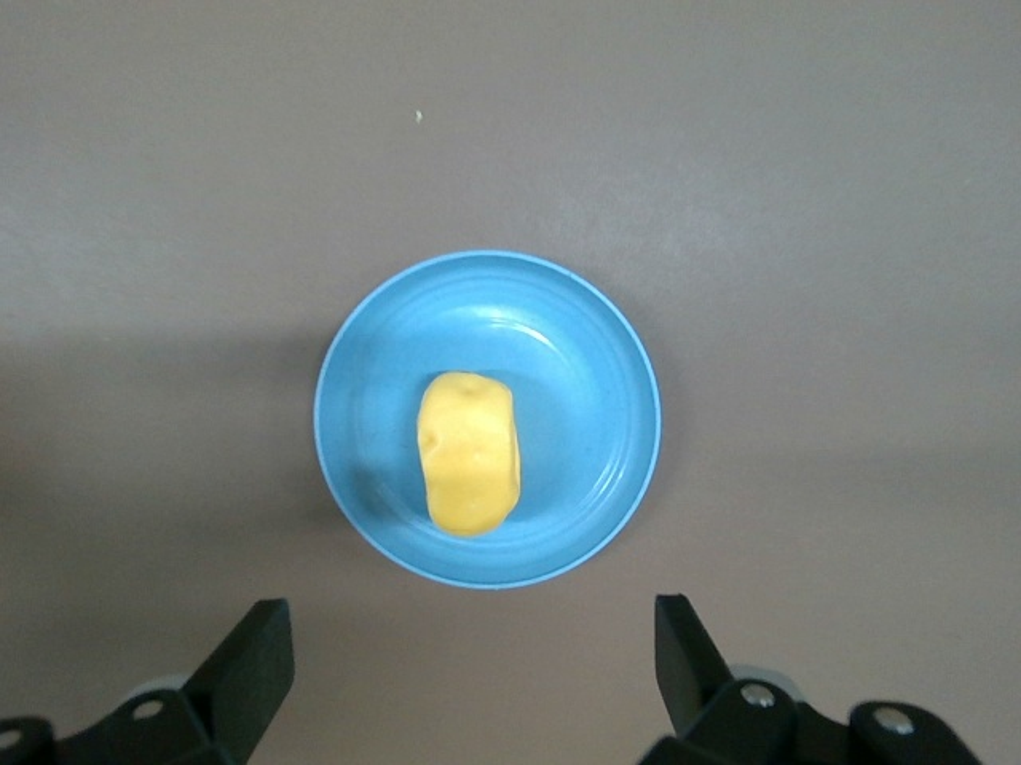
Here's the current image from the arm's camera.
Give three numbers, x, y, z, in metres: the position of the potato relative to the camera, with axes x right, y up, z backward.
-0.023, -0.034, -0.326

